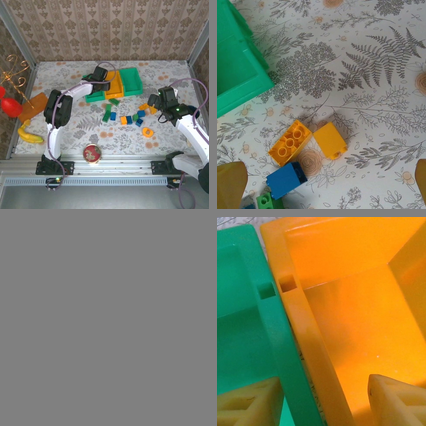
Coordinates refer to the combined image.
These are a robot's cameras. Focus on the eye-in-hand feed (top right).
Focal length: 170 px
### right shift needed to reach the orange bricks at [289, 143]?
no

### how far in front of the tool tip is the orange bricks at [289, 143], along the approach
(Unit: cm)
13.2 cm

